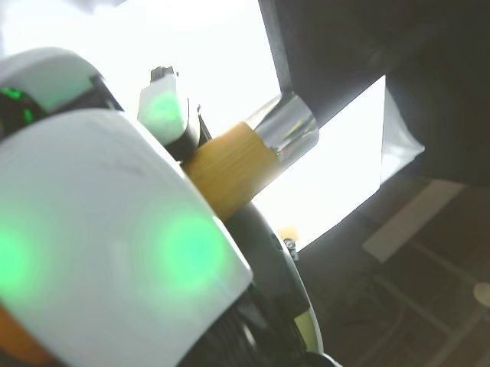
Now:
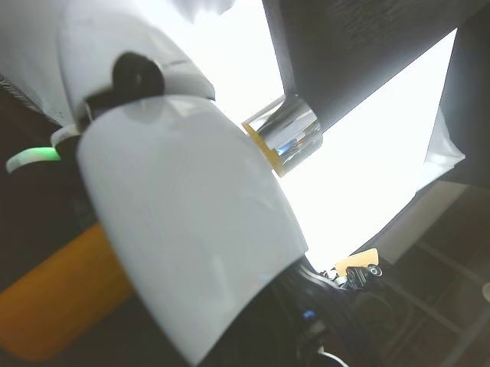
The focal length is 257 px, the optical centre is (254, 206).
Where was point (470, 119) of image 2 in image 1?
[421, 111]
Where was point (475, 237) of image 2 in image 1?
[469, 237]
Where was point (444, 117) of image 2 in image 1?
[398, 110]
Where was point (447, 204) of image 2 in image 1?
[442, 204]
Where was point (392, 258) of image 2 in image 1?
[382, 255]
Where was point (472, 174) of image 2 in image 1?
[438, 168]
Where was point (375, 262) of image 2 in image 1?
[293, 238]
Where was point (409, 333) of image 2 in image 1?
[400, 333]
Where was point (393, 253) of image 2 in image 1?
[383, 250]
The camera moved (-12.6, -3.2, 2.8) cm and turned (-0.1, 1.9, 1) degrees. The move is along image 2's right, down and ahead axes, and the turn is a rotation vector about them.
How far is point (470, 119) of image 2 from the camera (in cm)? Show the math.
Same point in image 1: (421, 111)
Lens distortion: too large to triangulate
Estimated depth: about 56.1 cm
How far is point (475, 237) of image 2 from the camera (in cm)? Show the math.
Same point in image 1: (469, 237)
Lens distortion: too large to triangulate
Estimated depth: about 186.6 cm
